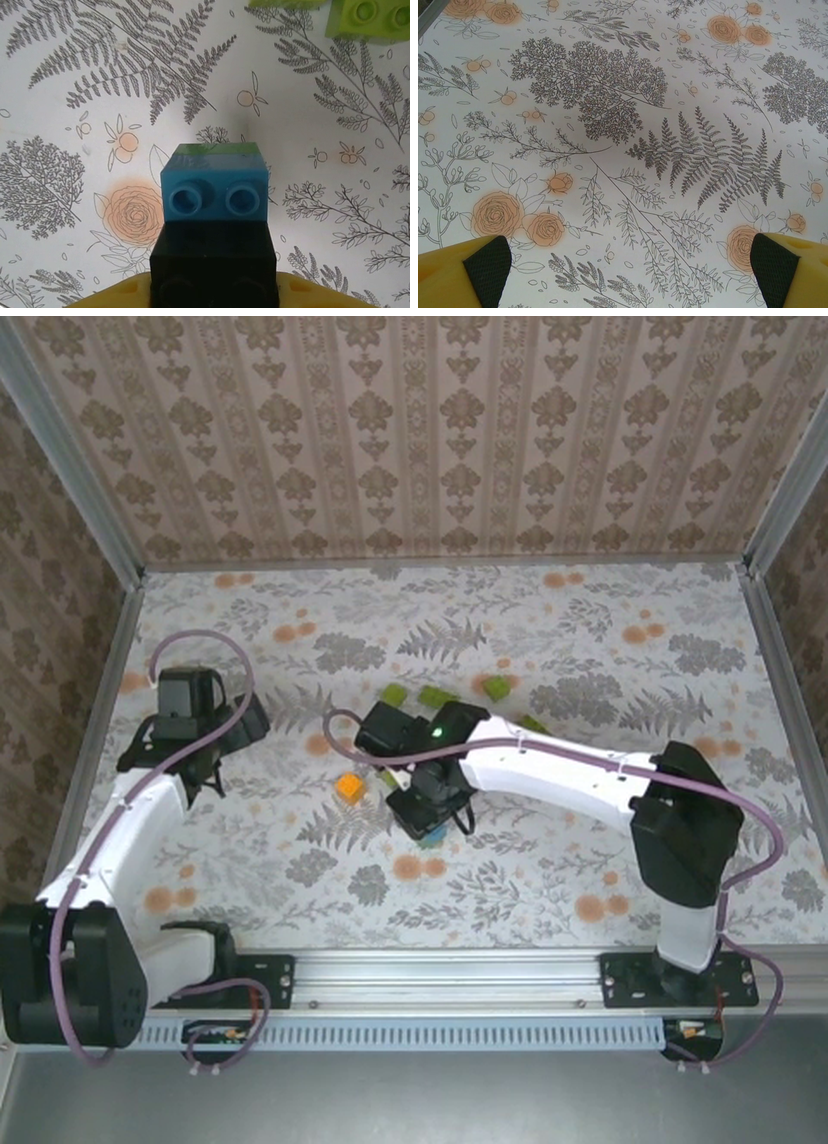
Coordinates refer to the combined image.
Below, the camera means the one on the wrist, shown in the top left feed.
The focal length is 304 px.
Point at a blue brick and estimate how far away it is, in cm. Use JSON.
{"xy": [214, 189], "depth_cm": 8.7}
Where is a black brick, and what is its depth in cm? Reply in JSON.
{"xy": [214, 286], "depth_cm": 7.6}
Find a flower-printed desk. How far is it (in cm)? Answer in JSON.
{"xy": [60, 182], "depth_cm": 17.4}
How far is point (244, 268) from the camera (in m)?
0.075
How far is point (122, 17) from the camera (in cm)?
14.8
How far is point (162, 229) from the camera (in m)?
0.087
